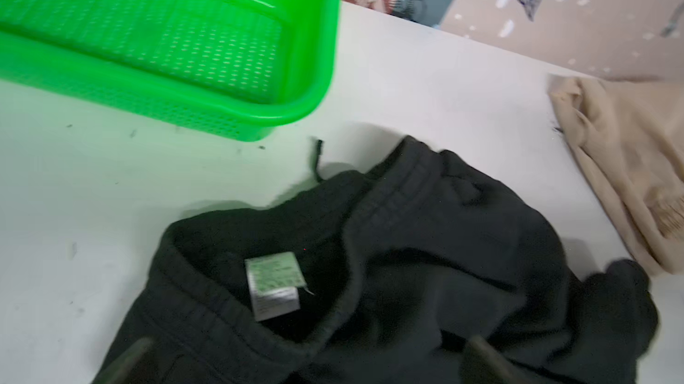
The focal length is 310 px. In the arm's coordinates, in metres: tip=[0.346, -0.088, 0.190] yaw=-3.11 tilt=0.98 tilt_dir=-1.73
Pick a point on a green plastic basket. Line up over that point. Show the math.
Green plastic basket: pixel (163, 12)
Going straight down, the gripper lands at: (251, 354)
Offset right in the image ~ -0.119 m
Offset up in the image ~ 0.324 m
Image right, in the arm's axes = (cos(yaw), sin(yaw)) = (cos(-3.11), sin(-3.11)) = (-1.000, -0.032)
Image up, in the arm's axes = (-sin(yaw), cos(yaw)) = (0.032, -1.000)
Move = offset right * image right + offset up * image up = -0.119 * (-1.000, -0.032) + 0.324 * (0.032, -1.000) = (0.129, -0.320) m
Target = tip + move = (0.346, -0.088) + (0.129, -0.320) = (0.475, -0.408) m
Length of the move = sqrt(0.129**2 + (-0.320)**2) = 0.345 m
Lined up before moving (within 0.02 m)? 0.345 >= 0.02, so no
